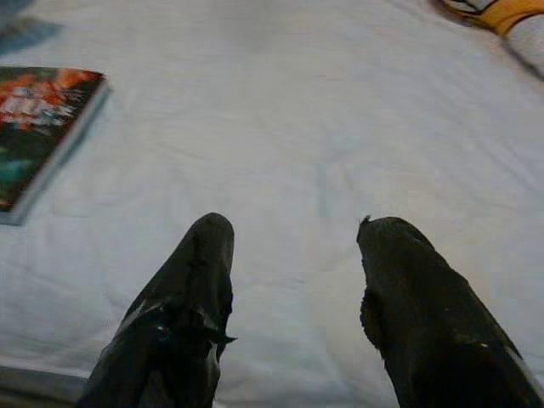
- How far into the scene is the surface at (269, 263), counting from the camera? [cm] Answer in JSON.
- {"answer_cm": 27.6}
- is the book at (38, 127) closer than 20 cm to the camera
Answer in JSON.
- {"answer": false}
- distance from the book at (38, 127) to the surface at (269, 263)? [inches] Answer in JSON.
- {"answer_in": 10.7}
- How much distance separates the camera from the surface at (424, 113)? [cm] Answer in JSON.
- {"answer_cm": 38.7}
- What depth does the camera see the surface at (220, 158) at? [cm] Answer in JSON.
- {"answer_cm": 34.2}
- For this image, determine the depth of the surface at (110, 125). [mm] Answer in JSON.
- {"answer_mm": 371}
